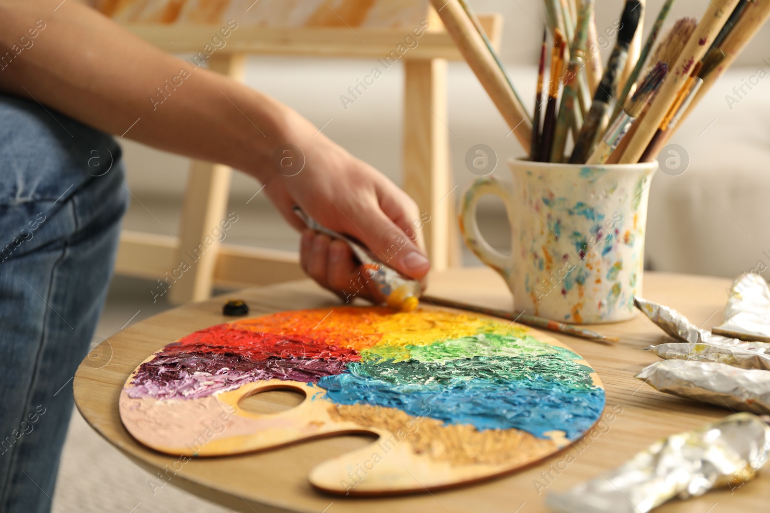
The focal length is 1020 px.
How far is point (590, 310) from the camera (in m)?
0.65
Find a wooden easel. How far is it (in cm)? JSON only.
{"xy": [217, 177], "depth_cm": 124.4}
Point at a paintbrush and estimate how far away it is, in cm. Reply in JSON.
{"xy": [525, 320], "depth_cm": 65.6}
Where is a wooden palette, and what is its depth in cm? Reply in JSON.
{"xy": [369, 388], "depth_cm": 53.6}
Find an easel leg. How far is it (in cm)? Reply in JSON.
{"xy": [203, 211], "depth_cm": 125.3}
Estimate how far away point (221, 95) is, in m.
0.70
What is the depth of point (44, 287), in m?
0.67
